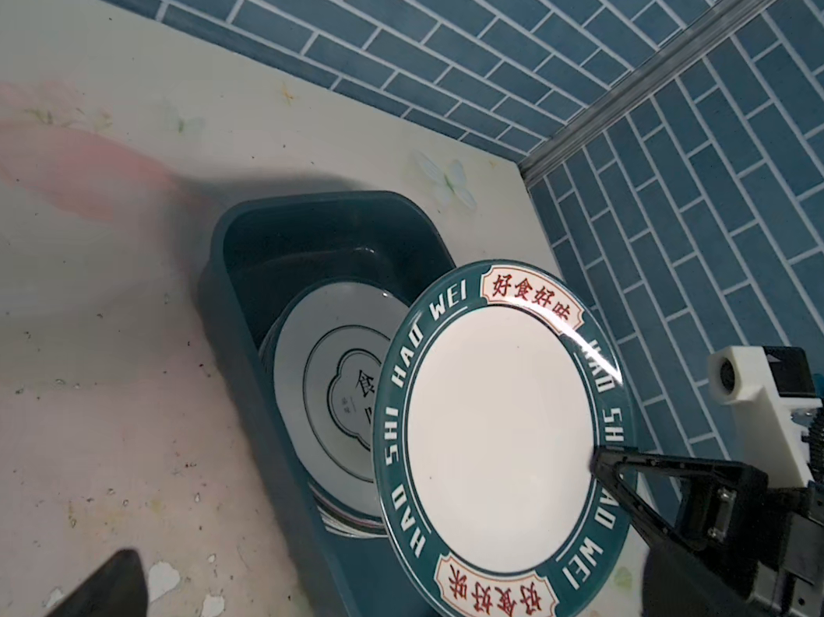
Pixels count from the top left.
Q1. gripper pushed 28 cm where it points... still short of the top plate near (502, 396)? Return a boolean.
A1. False

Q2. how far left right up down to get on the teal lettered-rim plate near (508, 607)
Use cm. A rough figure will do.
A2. right: 6, down: 17

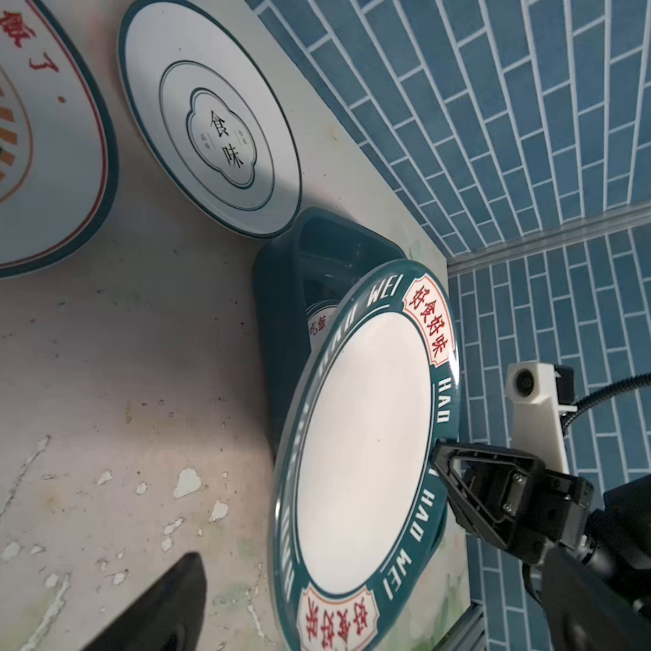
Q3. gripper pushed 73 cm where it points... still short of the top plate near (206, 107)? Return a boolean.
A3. False

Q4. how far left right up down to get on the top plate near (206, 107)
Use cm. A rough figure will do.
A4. left: 14, up: 13

